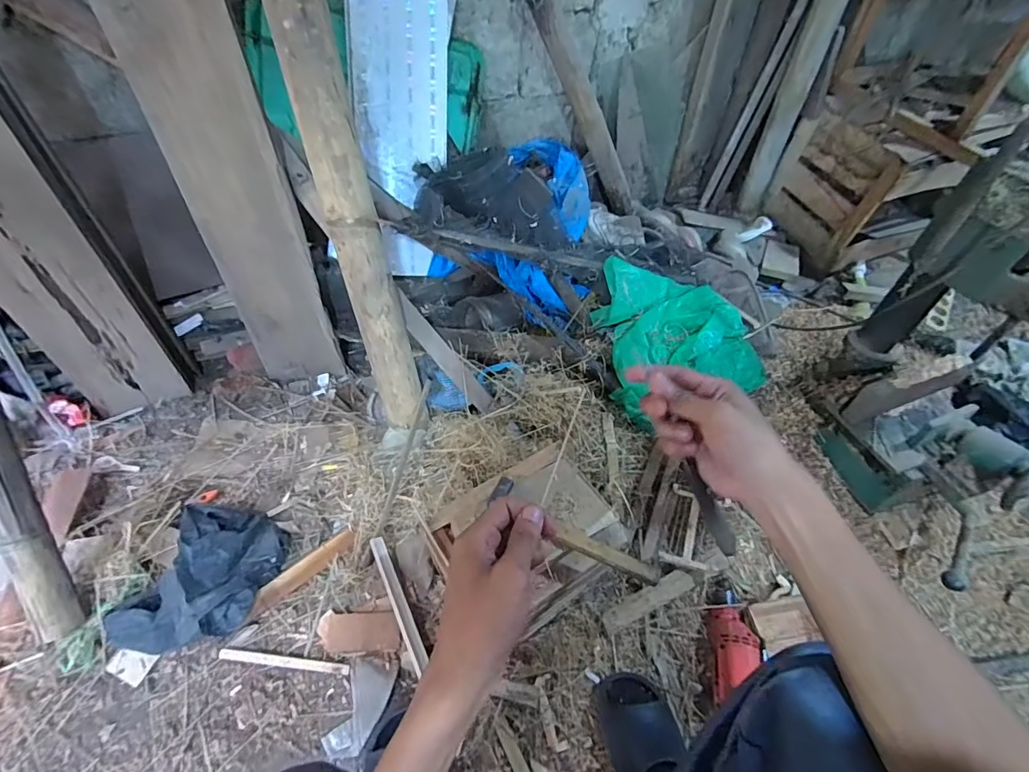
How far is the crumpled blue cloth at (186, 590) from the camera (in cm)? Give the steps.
Edge pixels: (254, 511), (149, 654)
Actual size ≈ 29.2 cm
Apparent size = √((254 − 149)² + (654 − 511)²) = 177 px
Focal length ≈ 480 px
Distance from the camera = focal length × actual size ÷ apparent size = 480 × 29.2 ÷ 177 = 79.2 cm
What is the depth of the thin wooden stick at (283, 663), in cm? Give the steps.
Edge pixels: (218, 653), (349, 671)
Actual size ≈ 20.4 cm
Apparent size = √((349 − 218)² + (671 − 653)²) = 132 px
Distance from the camera = focal length × actual size ÷ apparent size = 480 × 20.4 ÷ 132 = 74.2 cm
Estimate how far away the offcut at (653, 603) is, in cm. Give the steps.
Edge pixels: (603, 627), (691, 575)
Actual size ≈ 17.2 cm
Apparent size = √((691 − 603)² + (627 − 575)²) = 102 px
Distance from the camera = focal length × actual size ÷ apparent size = 480 × 17.2 ÷ 102 = 80.9 cm
